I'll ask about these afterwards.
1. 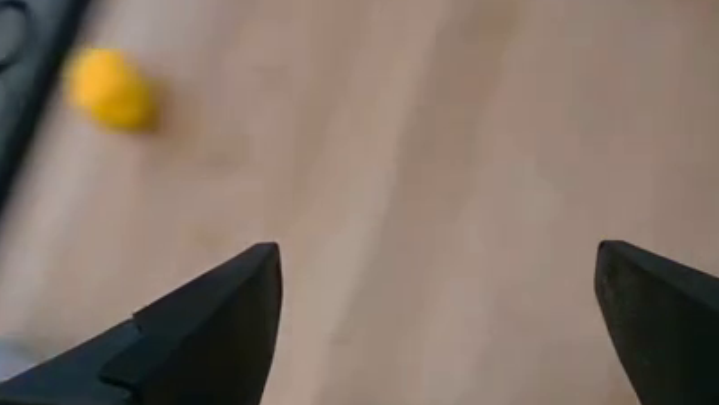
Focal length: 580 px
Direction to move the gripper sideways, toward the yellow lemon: left.
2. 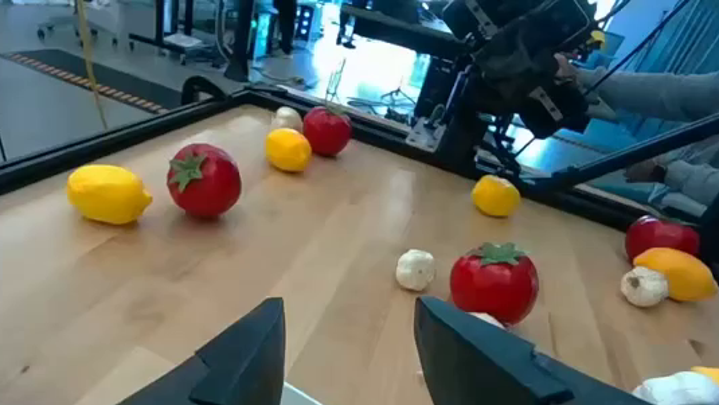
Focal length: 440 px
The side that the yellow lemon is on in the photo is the left.
